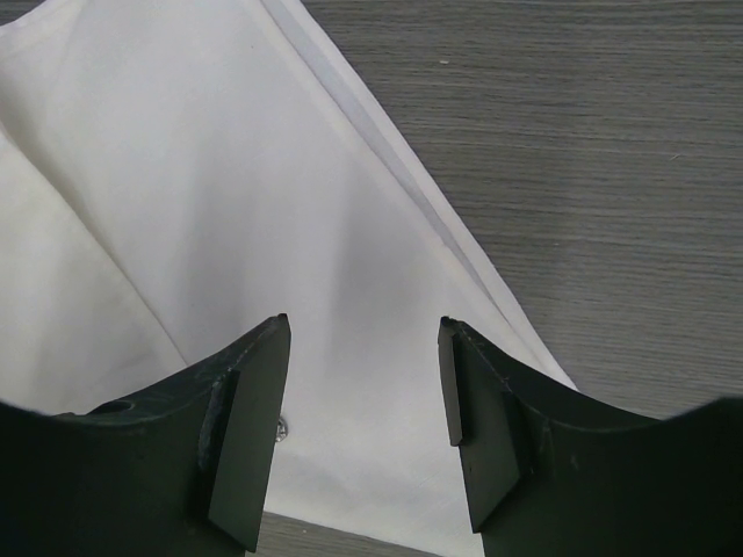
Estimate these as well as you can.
- fingertip distance (the cloth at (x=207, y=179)): 15.6 cm.
